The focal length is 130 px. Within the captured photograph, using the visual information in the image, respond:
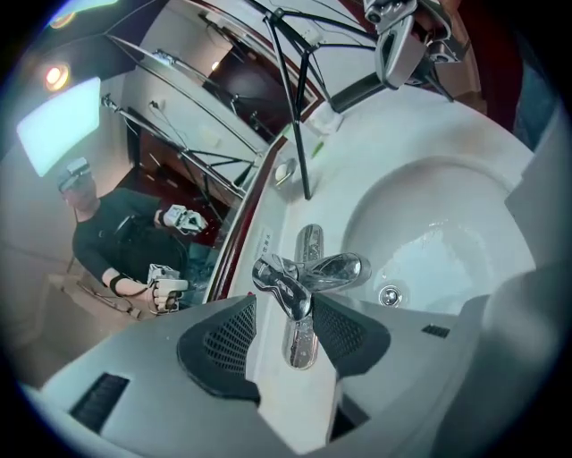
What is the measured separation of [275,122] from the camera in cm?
63.9

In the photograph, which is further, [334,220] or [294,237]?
[294,237]

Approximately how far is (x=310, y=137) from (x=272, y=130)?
345 mm

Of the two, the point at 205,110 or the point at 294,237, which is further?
the point at 205,110

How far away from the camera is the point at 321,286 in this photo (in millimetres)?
138

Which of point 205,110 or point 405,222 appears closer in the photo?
point 405,222

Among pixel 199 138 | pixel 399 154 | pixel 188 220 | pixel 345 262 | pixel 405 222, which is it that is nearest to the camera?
pixel 345 262

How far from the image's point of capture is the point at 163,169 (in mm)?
1164

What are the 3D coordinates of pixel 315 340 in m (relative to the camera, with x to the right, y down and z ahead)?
(0.049, 0.172, 0.165)

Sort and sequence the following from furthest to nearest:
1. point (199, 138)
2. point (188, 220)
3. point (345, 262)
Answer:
point (199, 138), point (188, 220), point (345, 262)

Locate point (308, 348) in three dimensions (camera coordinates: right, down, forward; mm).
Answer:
(38, 185, 162)

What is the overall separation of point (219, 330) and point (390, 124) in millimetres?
542

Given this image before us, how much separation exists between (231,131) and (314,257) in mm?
824

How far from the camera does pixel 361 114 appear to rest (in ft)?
1.321

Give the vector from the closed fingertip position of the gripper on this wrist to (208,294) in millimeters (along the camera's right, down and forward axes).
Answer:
(-133, 61, 86)

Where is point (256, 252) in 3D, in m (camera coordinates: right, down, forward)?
(-0.057, 0.055, 0.283)

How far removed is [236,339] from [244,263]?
0.182 metres

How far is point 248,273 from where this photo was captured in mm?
254

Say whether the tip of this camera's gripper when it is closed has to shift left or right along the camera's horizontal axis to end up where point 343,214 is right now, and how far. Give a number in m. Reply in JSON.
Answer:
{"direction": "right", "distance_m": 0.114}

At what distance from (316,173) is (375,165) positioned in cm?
18.1

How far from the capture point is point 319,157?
44.3 cm

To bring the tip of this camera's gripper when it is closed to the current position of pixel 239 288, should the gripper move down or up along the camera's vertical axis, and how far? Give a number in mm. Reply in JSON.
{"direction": "down", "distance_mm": 61}

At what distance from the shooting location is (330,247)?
242mm

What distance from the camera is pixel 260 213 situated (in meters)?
0.322

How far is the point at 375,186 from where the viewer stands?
0.236 metres

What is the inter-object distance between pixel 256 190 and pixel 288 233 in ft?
0.444

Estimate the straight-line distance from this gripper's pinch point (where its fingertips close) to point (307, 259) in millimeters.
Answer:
153
